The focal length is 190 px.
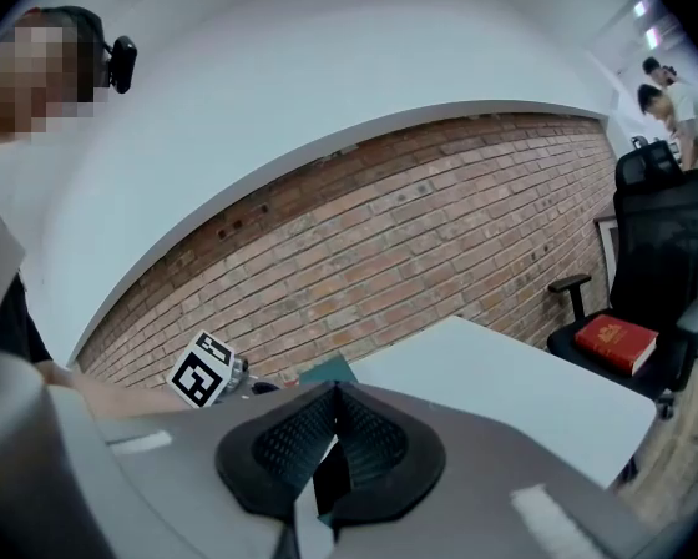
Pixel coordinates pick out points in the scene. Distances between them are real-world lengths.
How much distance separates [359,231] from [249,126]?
0.507m

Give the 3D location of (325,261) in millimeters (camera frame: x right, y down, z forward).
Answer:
(-77, -61, 625)

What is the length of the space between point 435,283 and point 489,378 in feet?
1.244

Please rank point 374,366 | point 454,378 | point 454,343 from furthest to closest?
point 374,366 → point 454,343 → point 454,378

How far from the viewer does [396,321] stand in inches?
24.88

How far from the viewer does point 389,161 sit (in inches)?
24.37

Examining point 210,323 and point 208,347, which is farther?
point 210,323

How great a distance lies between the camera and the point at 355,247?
0.625m

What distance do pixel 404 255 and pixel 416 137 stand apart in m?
0.466

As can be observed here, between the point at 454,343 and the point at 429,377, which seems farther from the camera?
the point at 454,343

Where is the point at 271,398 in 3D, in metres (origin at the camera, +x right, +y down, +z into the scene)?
(-0.037, 0.057, 0.075)

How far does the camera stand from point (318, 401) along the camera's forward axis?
8.2cm

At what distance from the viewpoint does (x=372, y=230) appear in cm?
62.5

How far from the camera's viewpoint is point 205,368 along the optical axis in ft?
0.549

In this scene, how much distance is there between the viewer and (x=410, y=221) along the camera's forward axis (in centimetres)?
62.5

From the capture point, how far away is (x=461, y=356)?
0.407 metres

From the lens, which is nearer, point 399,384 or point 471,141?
point 399,384

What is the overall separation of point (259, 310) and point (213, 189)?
0.433 m

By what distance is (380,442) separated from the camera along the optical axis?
6.4 cm

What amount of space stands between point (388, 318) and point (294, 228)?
0.445 m

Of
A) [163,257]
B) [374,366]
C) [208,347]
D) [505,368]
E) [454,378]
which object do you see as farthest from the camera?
[163,257]

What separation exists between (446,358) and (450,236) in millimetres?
421

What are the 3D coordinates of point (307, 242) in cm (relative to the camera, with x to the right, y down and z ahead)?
(-14.0, -12.6, 62.3)
